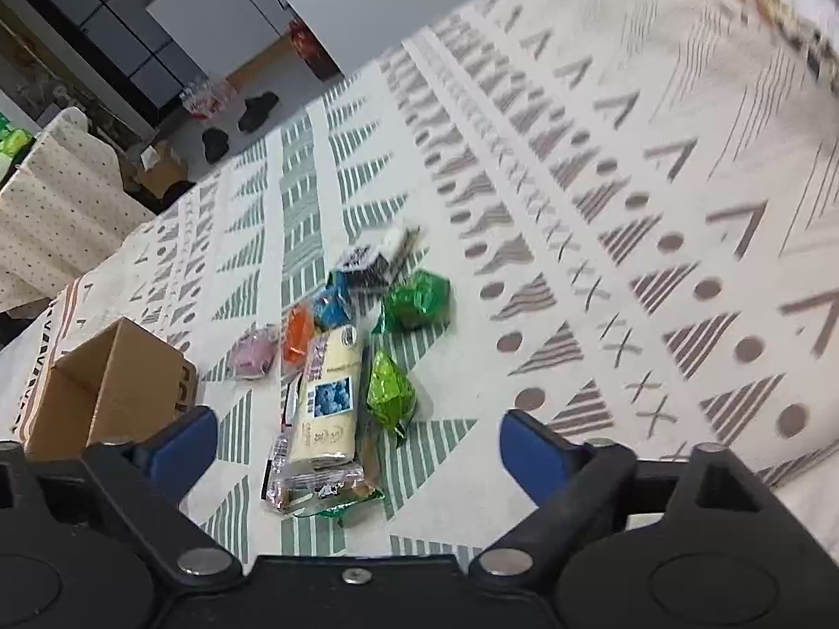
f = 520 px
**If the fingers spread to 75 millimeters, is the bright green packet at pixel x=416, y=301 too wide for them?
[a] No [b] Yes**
[a] No

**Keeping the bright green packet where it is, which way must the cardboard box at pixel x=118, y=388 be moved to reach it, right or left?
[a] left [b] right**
[b] right

